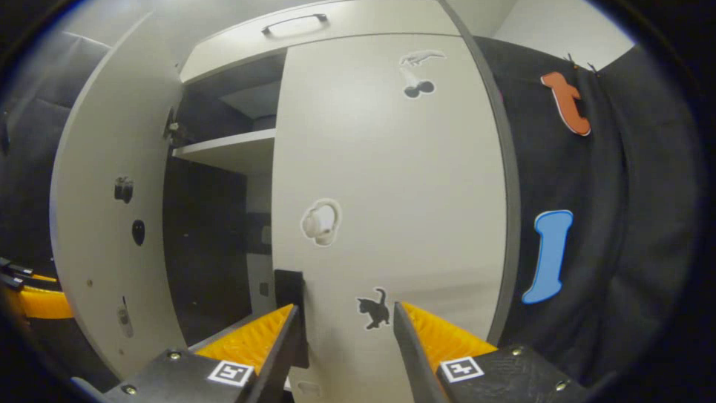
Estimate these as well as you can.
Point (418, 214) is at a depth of 20.9 cm.
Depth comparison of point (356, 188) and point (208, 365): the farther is point (356, 188).
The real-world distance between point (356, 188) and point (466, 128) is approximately 12.8 cm.
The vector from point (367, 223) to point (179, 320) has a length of 41.1 cm.
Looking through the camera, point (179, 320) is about 29.5 cm away.
